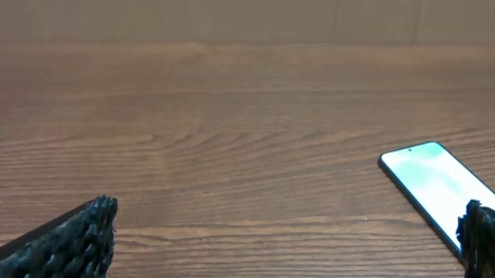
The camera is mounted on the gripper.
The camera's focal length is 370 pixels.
1. how far the phone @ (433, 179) from gripper fingers
Answer in centimeters.
28.3cm
